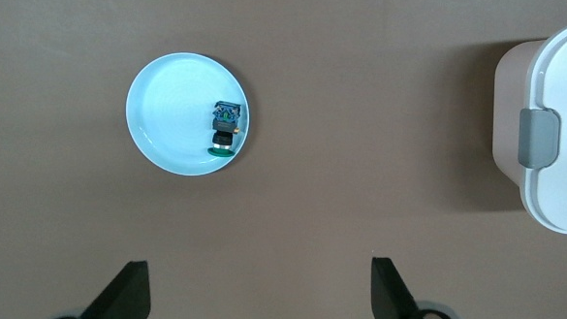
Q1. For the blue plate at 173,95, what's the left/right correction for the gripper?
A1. Probably 15.8 centimetres left.

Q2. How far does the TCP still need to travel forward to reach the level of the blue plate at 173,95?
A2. Roughly 40.5 centimetres ahead of the tips.

